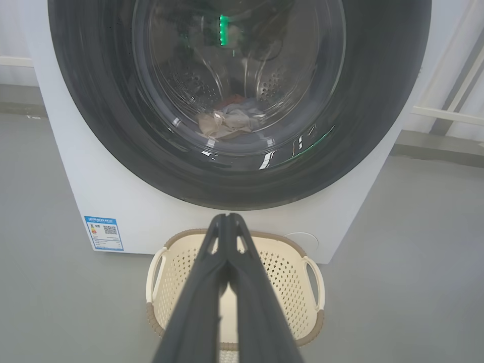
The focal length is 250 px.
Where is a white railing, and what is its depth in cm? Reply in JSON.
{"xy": [7, 61], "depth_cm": 105.3}
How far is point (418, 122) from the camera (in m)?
1.477
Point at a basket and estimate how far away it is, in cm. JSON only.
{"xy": [283, 256], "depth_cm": 54.9}
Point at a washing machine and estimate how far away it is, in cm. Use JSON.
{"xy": [197, 91], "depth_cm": 38.9}
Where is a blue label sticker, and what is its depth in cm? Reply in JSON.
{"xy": [101, 226], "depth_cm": 54.4}
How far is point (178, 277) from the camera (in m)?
0.555
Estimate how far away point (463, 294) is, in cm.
64.7
